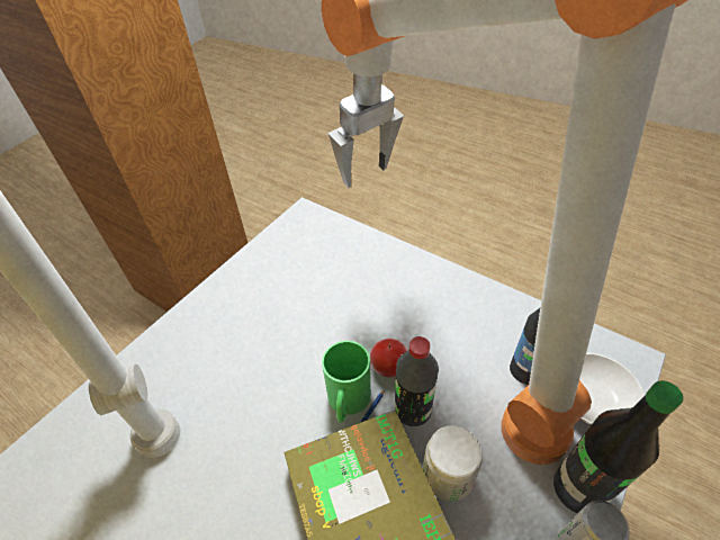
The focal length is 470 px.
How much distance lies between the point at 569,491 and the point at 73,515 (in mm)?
740

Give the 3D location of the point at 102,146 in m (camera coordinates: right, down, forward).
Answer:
(-0.642, -0.308, 1.174)

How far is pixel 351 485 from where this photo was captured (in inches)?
26.86

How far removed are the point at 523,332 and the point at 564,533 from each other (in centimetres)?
29.0

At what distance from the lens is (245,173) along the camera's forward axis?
95.37 inches

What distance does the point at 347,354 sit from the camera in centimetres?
80.8

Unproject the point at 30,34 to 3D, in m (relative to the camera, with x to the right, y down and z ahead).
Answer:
(-0.711, -0.509, 1.015)

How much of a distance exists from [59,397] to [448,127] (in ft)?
7.309

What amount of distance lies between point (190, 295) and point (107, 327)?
99.2cm

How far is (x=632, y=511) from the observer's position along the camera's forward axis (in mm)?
1296

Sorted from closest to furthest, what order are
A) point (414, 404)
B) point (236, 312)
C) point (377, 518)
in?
1. point (377, 518)
2. point (414, 404)
3. point (236, 312)

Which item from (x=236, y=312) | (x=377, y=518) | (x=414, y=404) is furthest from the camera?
(x=236, y=312)

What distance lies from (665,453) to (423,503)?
44.13 inches

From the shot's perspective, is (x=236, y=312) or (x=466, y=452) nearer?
(x=466, y=452)

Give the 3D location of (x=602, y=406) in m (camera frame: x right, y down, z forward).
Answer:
(0.413, 0.233, 0.801)

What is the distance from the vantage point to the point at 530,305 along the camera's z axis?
0.958 metres

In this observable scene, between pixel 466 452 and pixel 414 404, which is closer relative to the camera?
pixel 466 452

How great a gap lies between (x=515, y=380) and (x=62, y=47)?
44.56 inches

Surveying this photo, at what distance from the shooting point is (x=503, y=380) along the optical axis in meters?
0.845

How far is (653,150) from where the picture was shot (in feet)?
8.010

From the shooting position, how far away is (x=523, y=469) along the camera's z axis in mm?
740

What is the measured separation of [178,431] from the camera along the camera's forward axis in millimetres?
787

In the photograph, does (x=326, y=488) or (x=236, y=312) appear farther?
(x=236, y=312)
